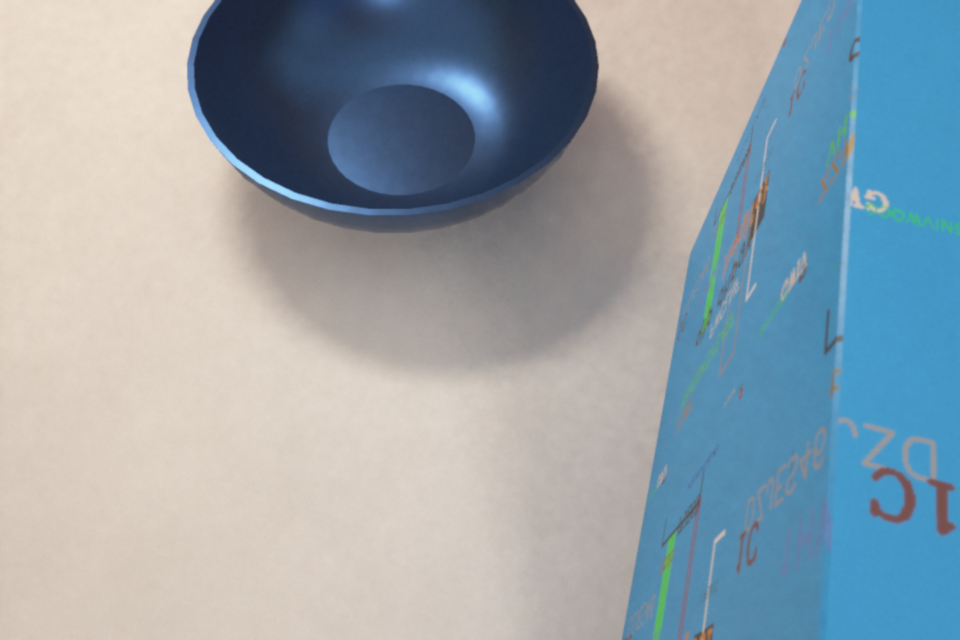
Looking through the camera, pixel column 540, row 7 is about 41 centimetres away.
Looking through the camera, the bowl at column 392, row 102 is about 43 centimetres away.
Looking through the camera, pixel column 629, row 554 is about 32 centimetres away.
